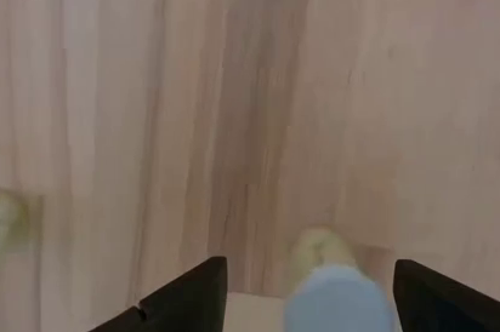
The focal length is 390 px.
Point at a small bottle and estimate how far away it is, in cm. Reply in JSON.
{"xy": [337, 313], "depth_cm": 9.3}
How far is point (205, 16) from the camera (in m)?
0.14
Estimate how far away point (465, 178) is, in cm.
14.7
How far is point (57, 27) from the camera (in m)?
0.14
